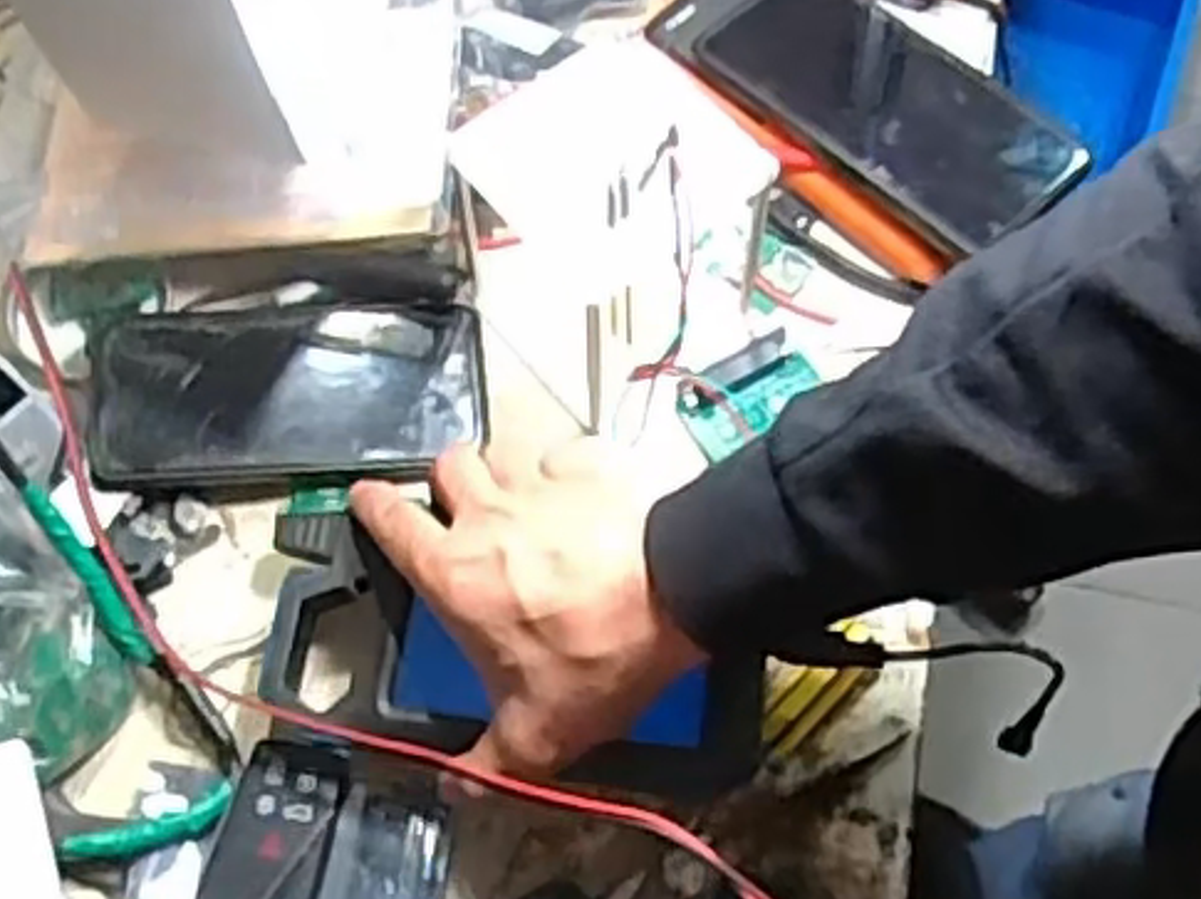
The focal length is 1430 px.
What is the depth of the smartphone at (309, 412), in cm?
58.6
